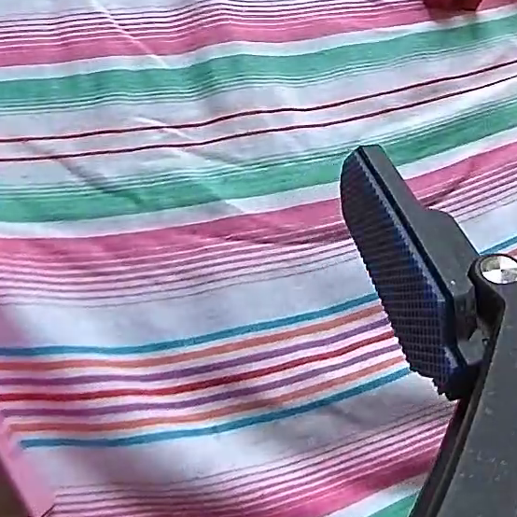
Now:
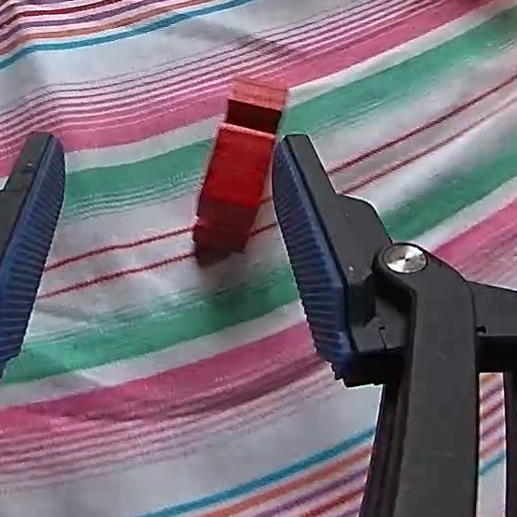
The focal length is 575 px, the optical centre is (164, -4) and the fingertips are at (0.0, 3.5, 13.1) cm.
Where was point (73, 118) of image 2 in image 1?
[232, 19]
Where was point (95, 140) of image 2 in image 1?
[248, 36]
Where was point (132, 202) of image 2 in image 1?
[274, 83]
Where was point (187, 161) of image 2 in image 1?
[314, 63]
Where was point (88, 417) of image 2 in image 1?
[230, 238]
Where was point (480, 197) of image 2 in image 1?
[509, 127]
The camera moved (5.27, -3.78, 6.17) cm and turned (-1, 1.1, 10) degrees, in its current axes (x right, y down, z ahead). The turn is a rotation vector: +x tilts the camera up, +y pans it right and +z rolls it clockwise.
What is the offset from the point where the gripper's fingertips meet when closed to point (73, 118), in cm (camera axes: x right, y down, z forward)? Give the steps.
Same point in image 1: (232, 19)
Lens distortion: small
Without the rotation = (232, 19) rotated by (1, -1.1, -10) degrees = (223, -2)
Parallax in x = 223 - 73 = 150 px
Pixels from centre = 223 - 164 = 59 px
Depth = (focal length * move right - pixels from centre * move ahead) / parallax = (575 * 5.27 - 59 * 6.17) / 150 = (3030.25 - 364.03) / 150 = 2666.22 / 150 = 17.8 cm
Right of the camera = (x - centre x) * depth / focal length = (73 - 164) * 17.8 / 575 = -2.8 cm
Down from the camera = (y - centre y) * depth / focal length = (118 - (-4)) * 17.8 / 575 = 3.8 cm
Offset = (right, down, depth) - fingertips = (-2.8, 3.8, 17.8) - (0.0, 3.5, 13.1) = (-2.8, 0.3, 4.7) cm
Between the fingers? no
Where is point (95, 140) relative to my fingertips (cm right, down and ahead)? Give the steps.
Same point in image 1: (248, 36)
Lens distortion: small
Without the rotation = (248, 36) rotated by (1, -1.1, -10) degrees = (242, 12)
Parallax in x = 242 - 95 = 147 px
Pixels from centre = 242 - 164 = 78 px
Depth = (focal length * move right - pixels from centre * move ahead) / parallax = (575 * 5.27 - 78 * 6.17) / 147 = (3030.25 - 481.26) / 147 = 2548.99 / 147 = 17.3 cm
Right of the camera = (x - centre x) * depth / focal length = (95 - 164) * 17.3 / 575 = -2.1 cm
Down from the camera = (y - centre y) * depth / focal length = (140 - (-4)) * 17.3 / 575 = 4.3 cm
Offset = (right, down, depth) - fingertips = (-2.1, 4.3, 17.3) - (0.0, 3.5, 13.1) = (-2.1, 0.8, 4.2) cm
Between the fingers? no
